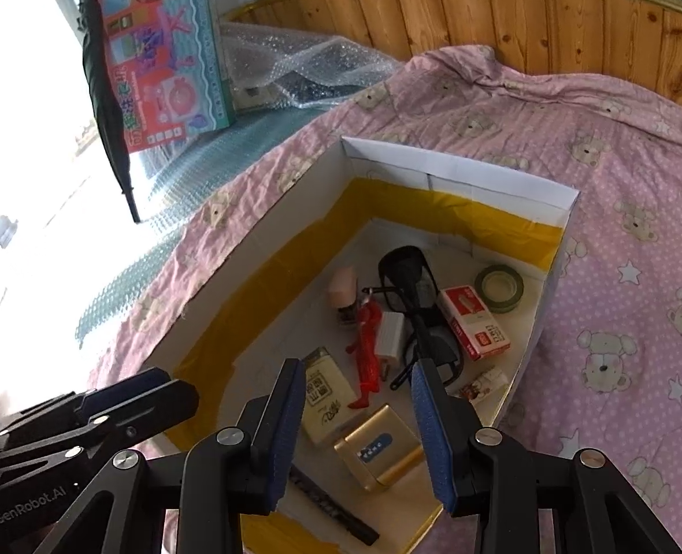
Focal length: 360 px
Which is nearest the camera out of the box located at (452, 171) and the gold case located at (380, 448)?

the gold case

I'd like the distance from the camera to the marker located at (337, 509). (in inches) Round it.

9 inches

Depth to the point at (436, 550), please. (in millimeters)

204 millimeters

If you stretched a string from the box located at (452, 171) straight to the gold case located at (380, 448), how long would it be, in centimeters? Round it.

22 centimeters

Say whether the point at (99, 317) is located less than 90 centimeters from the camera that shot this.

yes

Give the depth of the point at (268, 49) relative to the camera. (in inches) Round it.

26 inches

